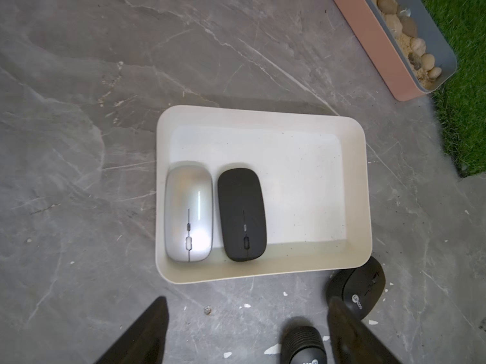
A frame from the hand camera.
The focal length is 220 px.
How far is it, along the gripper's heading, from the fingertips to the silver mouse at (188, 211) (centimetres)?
~15.1cm
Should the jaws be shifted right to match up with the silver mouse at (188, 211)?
No
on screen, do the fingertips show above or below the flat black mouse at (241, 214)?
Below
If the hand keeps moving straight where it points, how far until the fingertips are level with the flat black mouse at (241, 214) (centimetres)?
~16.3cm
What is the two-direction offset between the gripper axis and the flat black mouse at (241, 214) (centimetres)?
Left: 0.2cm, down: 6.0cm
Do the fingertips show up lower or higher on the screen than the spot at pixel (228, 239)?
Lower
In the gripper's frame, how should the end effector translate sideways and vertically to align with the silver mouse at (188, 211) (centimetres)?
Left: 6.3cm, down: 4.9cm
